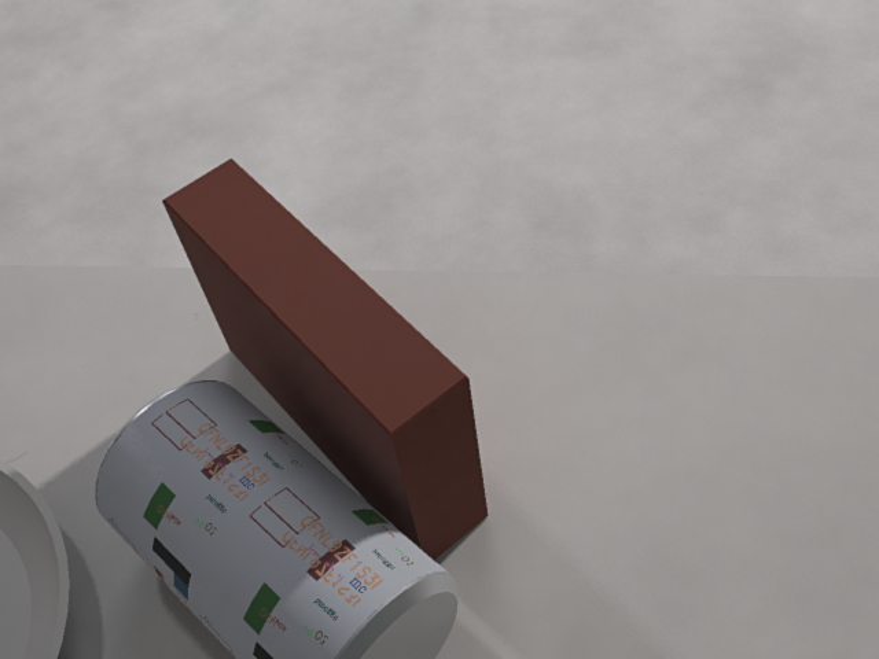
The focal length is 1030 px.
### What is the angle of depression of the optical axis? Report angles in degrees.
About 53°.

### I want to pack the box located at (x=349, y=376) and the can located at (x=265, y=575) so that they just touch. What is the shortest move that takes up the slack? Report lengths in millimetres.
About 5 mm.

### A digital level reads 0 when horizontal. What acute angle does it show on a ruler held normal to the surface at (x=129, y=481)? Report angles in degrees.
About 52°.

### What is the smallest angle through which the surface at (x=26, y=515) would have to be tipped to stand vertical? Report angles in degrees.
About 50°.

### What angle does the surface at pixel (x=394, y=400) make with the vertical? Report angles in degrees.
About 90°.

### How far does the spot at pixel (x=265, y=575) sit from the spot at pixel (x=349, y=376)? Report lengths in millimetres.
About 66 mm.

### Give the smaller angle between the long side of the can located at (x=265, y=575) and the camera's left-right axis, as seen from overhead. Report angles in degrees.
About 44°.

